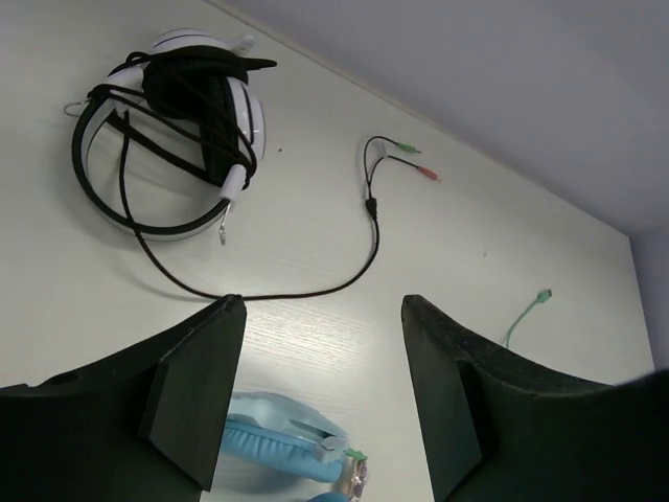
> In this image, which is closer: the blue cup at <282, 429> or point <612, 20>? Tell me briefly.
The blue cup at <282, 429>.
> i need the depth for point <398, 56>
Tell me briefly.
It's about 0.565 m away.
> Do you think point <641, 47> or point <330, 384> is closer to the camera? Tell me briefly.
It's point <330, 384>.
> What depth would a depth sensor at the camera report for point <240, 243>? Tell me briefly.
It's 0.427 m away.
